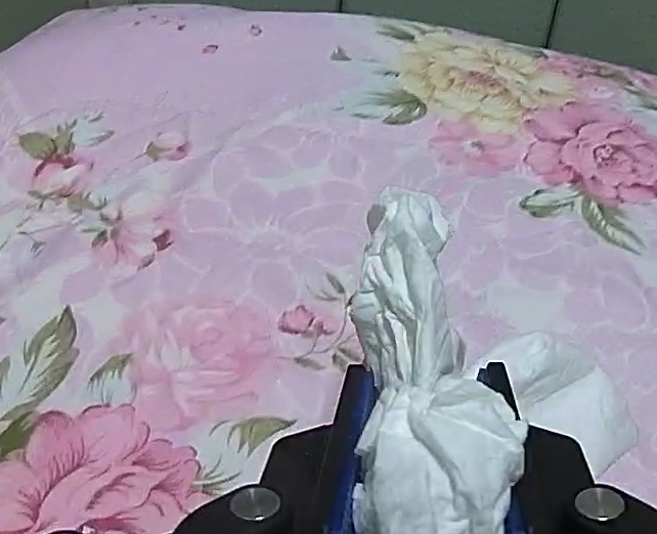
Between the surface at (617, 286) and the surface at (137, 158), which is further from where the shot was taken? surface at (137, 158)
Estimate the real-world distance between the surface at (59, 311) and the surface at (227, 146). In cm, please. 10.4
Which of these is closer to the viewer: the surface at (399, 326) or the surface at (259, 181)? surface at (399, 326)
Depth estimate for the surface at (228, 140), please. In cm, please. 26.5
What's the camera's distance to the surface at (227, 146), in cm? 26.2
